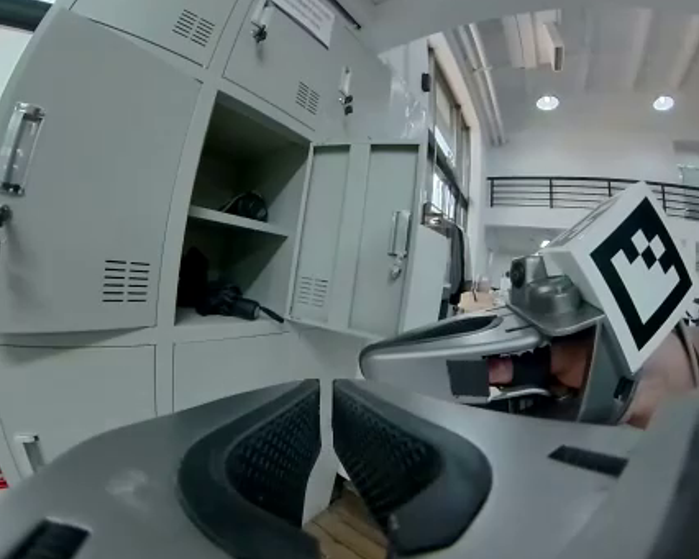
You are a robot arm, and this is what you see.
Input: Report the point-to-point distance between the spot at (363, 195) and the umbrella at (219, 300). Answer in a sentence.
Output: As the crow flies, the spot at (363, 195) to the umbrella at (219, 300) is 36.6 cm.
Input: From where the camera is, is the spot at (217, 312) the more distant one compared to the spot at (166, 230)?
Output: yes
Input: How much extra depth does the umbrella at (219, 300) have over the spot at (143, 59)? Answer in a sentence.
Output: The extra depth of the umbrella at (219, 300) over the spot at (143, 59) is 25.6 cm.
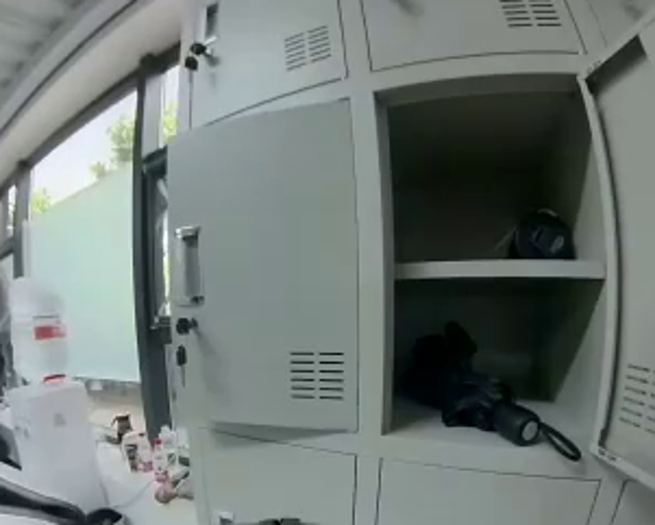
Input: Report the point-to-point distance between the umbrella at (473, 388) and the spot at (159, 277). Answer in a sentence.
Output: As the crow flies, the umbrella at (473, 388) to the spot at (159, 277) is 151.0 cm.
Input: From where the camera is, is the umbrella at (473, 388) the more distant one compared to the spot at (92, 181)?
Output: no
